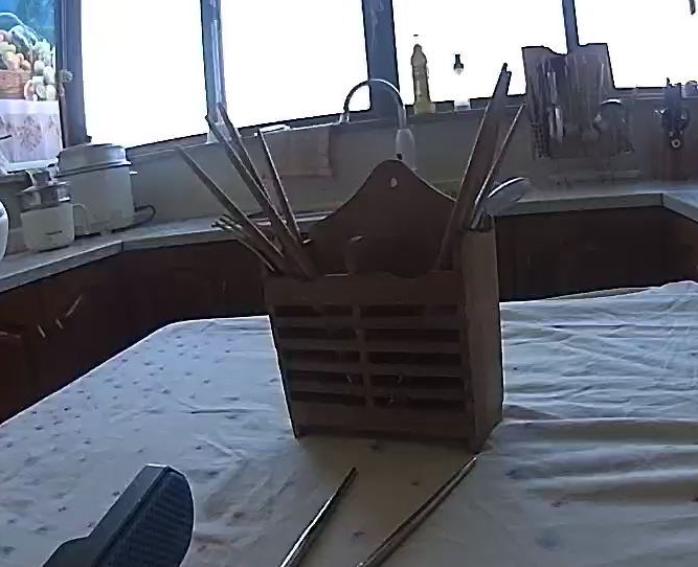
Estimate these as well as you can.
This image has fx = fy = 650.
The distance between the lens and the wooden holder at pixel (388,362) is 409 mm.
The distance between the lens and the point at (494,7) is 2045 mm.
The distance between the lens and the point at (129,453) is 450 mm.
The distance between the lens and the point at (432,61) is 2090 mm.
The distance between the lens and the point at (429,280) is 383 mm.
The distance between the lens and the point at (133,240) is 1724 mm.
